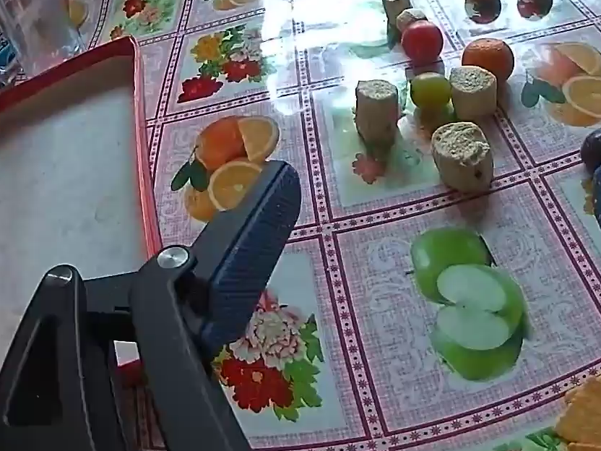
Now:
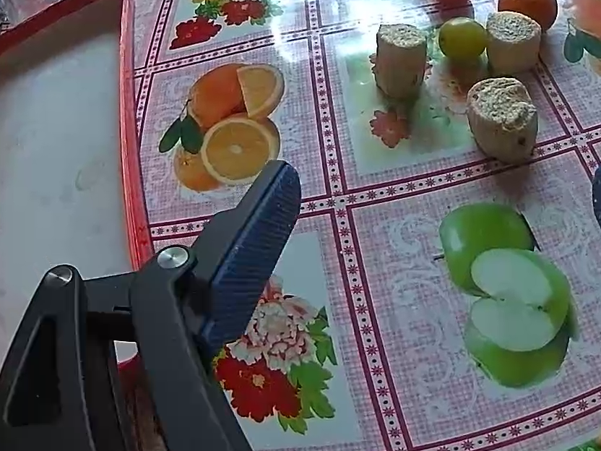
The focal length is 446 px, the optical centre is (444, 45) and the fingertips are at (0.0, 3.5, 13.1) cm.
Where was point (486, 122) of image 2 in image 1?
[447, 159]
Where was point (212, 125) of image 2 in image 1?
[217, 168]
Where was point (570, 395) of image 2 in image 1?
[525, 388]
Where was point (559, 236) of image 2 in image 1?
[514, 253]
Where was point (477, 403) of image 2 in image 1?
[443, 394]
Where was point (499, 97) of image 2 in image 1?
[458, 138]
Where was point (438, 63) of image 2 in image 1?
[411, 113]
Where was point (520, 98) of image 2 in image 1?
[476, 138]
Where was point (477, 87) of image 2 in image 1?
[439, 131]
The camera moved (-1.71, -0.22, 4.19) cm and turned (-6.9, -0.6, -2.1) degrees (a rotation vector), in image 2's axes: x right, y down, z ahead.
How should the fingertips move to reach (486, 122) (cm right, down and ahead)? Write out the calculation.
Match in image 1: (447, 159)
Lens distortion: small
With the camera's turn undone = (447, 159) rotated by (6.9, 0.6, 2.1) degrees = (448, 103)
Shift in x = 448 - 486 = -38 px
Pixels from centre = 448 - 444 = 4 px
Depth = (focal length * move right - pixels from centre * move ahead) / shift = (446 * (-1.71) - 4 * 4.19) / (-38) = (-762.66 - 16.76) / (-38) = -779.42 / (-38) = 20.5 cm
Right of the camera = (x - centre x) * depth / focal length = (486 - 444) * 20.5 / 446 = 1.9 cm
Down from the camera = (y - centre y) * depth / focal length = (122 - 45) * 20.5 / 446 = 3.5 cm
Offset = (right, down, depth) - fingertips = (1.9, 3.5, 20.5) - (0.0, 3.5, 13.1) = (1.9, 0.0, 7.4) cm
Between the fingers? no
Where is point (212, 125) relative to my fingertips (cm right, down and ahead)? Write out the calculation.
Match in image 1: (217, 168)
Lens distortion: too large to triangulate
Depth ~ 22.9 cm
Right of the camera ~ -13.4 cm
Down from the camera ~ 4.6 cm
Offset = (right, down, depth) - fingertips = (-13.4, 4.6, 22.9) - (0.0, 3.5, 13.1) = (-13.4, 1.1, 9.8) cm
Between the fingers? no
